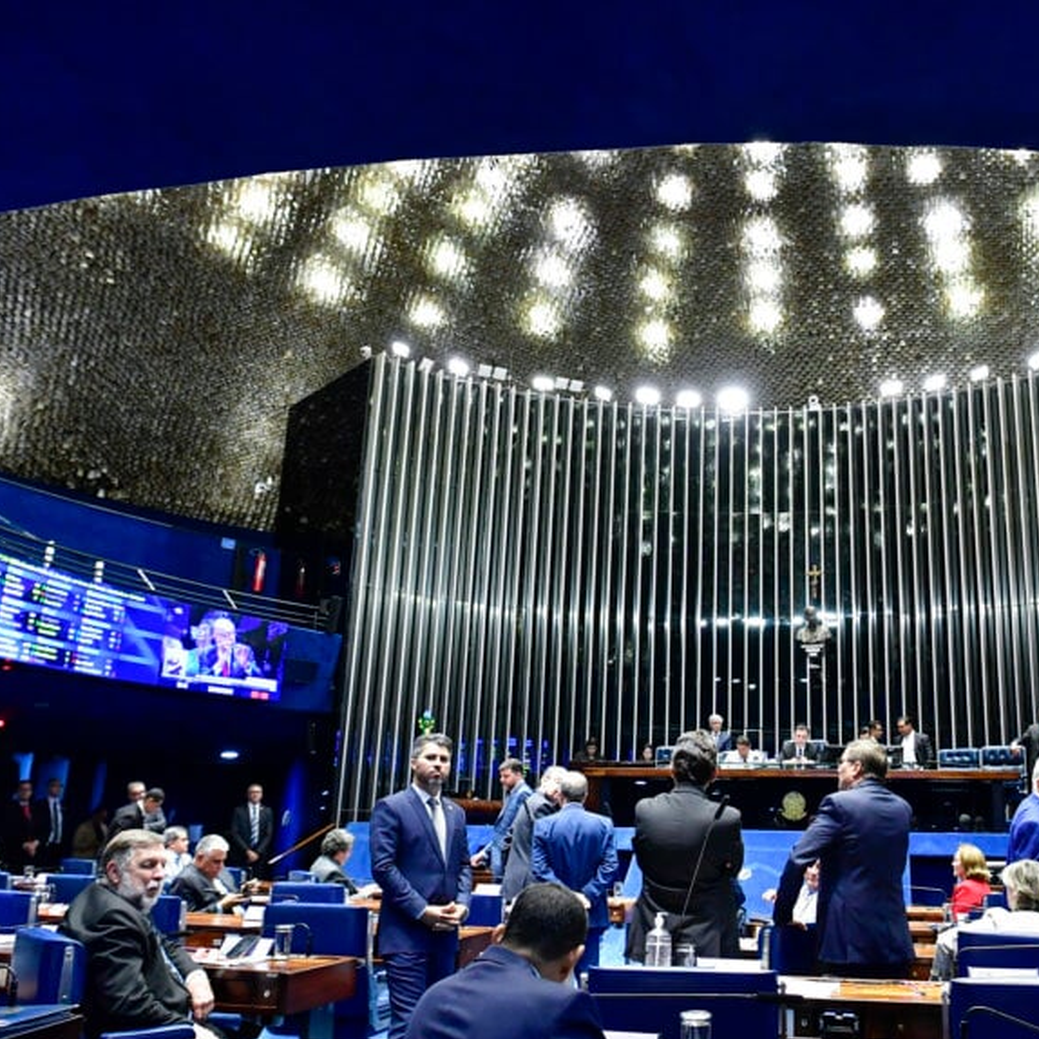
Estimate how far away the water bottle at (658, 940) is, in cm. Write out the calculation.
Edges: (659, 912), (658, 968)
Actual size ≈ 18.0 cm
Size in the image = √((659 − 658)² + (968 − 912)²) = 56 px
Focal length ≈ 1150 px
Distance from the camera = focal length × actual size / size in the image = 1150 × 18.0 / 56 = 369.6 cm
